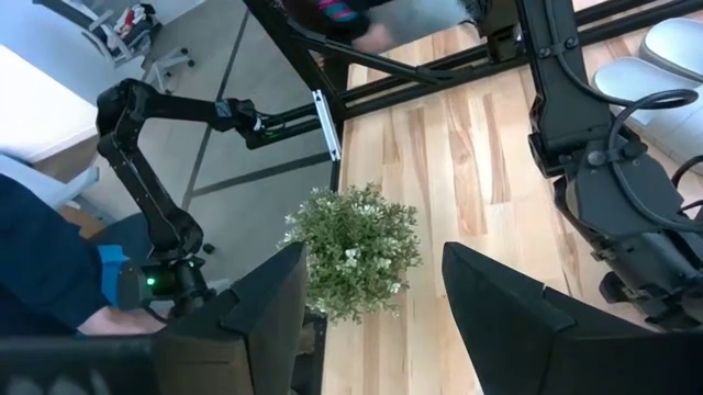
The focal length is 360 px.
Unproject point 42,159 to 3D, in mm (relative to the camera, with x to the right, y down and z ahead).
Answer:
(-3394, -397, 3920)

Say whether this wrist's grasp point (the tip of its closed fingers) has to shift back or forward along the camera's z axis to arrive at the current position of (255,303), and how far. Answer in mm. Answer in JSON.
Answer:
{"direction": "back", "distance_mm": 42}

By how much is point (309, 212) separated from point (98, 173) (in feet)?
4.74

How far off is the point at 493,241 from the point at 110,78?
4.06 metres

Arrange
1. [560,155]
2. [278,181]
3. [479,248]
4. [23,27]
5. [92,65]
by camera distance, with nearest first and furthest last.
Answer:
[560,155]
[479,248]
[278,181]
[23,27]
[92,65]

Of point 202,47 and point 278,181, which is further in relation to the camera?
point 202,47

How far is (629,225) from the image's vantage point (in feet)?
0.90

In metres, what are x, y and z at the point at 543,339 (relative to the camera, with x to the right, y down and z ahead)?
(0.034, 0.025, 0.062)

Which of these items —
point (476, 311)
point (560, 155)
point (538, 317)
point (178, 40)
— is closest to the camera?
point (538, 317)

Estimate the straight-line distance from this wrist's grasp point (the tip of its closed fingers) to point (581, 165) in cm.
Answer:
26.0

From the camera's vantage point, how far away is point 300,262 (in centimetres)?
8.9

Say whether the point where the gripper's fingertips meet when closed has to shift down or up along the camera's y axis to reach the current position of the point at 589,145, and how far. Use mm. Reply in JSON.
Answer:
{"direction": "up", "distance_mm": 63}

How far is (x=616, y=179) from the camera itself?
0.27 meters

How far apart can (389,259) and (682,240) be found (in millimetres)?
266

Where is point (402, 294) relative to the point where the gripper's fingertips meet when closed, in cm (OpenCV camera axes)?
(7.5, 13.9, 45.9)

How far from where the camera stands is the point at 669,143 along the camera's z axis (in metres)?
0.47

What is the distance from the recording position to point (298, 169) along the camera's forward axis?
2128 millimetres

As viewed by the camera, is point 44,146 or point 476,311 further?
point 44,146

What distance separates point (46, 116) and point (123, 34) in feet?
3.83

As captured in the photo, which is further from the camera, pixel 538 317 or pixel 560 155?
pixel 560 155

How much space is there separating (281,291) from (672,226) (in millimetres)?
315

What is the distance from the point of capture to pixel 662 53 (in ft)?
1.73

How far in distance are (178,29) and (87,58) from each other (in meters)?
1.30

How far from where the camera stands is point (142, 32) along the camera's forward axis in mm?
3288

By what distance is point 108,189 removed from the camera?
118.13 inches

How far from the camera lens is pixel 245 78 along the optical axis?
2979 mm

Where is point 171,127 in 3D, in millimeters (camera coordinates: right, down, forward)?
(-1561, -598, 3142)
